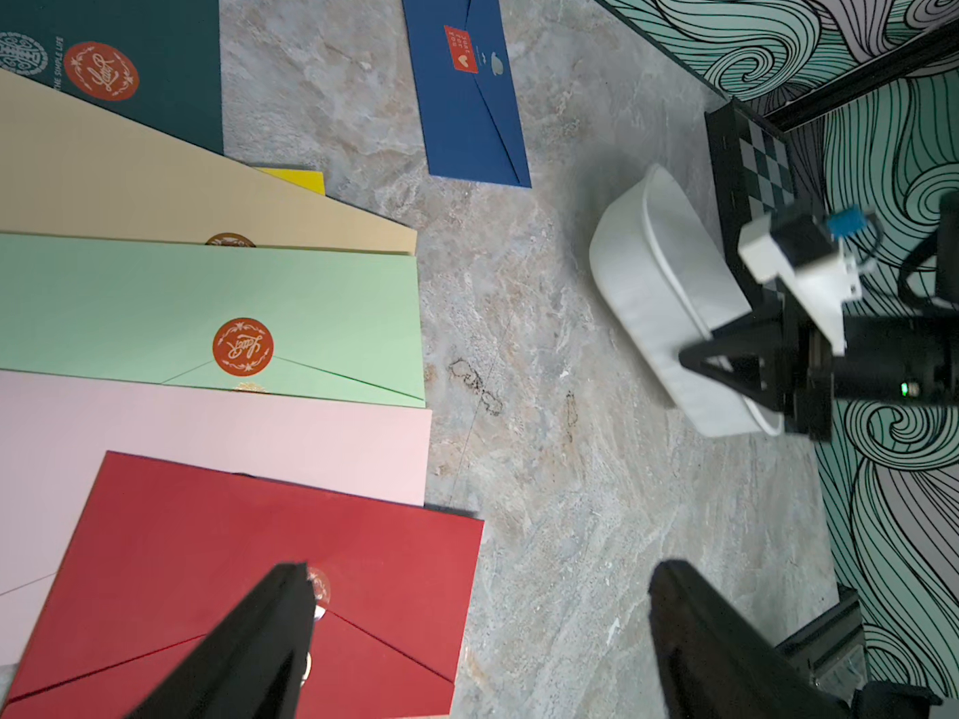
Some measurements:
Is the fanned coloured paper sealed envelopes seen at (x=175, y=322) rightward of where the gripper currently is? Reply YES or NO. NO
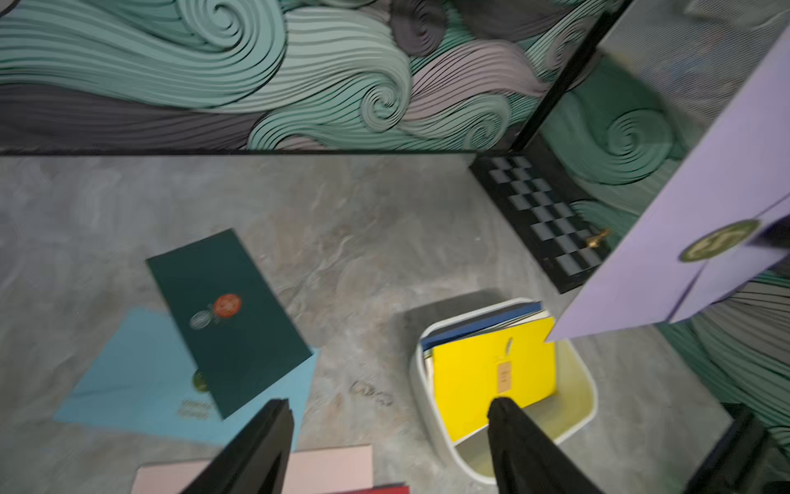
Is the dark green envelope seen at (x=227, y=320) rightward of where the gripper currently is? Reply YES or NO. NO
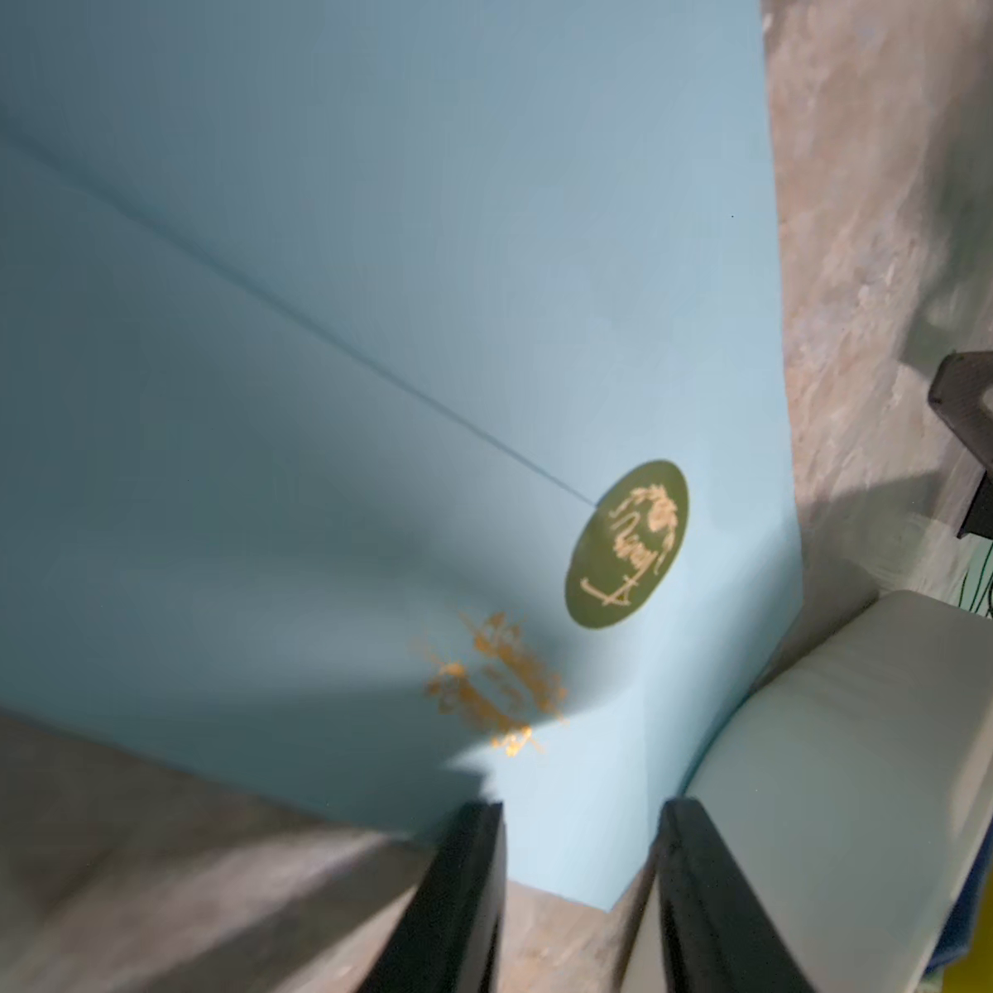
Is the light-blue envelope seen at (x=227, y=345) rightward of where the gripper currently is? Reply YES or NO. NO
